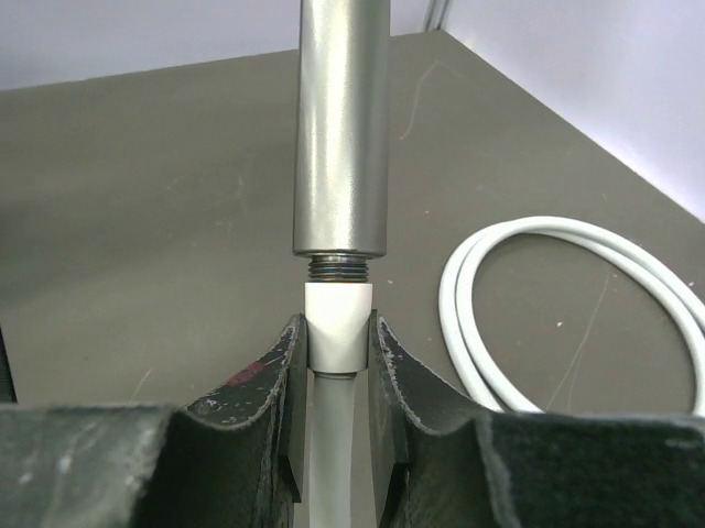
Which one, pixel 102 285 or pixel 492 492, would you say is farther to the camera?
pixel 102 285

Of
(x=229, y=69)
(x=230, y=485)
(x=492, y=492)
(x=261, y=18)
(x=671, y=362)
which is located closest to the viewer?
(x=492, y=492)

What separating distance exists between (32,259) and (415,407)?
1.250ft

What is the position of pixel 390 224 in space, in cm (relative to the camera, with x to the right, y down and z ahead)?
(3.8, -4.3, 43.4)

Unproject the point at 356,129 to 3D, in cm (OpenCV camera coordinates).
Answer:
(0.1, -4.3, 13.5)

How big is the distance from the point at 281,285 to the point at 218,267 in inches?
2.20

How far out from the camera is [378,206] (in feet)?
0.456

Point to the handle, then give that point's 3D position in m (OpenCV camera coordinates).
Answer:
(343, 122), at (-0.003, -0.045, 0.134)

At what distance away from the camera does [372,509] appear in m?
0.273

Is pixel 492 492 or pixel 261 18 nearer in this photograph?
pixel 492 492

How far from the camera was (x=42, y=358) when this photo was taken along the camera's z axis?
297mm

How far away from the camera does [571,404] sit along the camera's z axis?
0.343 meters

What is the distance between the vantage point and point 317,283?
13.8cm

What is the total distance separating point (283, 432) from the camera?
0.277 ft

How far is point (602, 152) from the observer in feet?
1.945

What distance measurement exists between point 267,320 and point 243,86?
1.131 feet

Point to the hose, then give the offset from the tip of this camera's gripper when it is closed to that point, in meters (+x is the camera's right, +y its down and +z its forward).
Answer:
(333, 441), offset (-0.003, 0.038, -0.006)

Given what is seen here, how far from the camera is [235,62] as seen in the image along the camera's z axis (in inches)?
22.69

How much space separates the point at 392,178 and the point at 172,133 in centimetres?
24.5
